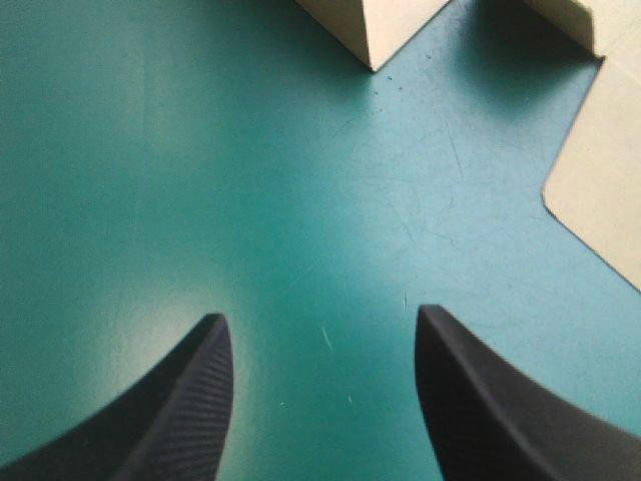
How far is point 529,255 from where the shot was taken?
0.998ft

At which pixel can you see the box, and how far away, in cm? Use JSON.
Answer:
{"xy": [376, 24], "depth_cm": 29.8}

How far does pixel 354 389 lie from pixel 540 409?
24.5 cm

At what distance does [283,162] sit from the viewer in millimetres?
338

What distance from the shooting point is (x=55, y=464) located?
64 millimetres

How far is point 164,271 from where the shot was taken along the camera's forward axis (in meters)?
0.336

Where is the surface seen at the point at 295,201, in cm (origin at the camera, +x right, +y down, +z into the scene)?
(-1.4, -0.9, 33.2)

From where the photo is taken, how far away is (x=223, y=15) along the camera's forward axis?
364 millimetres

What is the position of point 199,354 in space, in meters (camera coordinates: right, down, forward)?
(-0.022, 0.027, 0.095)

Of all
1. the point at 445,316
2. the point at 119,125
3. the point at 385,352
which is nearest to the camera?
the point at 445,316

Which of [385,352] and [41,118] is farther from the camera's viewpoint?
[41,118]

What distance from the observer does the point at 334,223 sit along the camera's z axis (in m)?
0.325

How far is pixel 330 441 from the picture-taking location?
30.2 cm

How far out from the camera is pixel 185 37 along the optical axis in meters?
0.365

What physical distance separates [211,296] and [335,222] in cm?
9.5

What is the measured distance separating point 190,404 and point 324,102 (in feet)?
0.912

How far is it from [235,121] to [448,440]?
0.939 feet
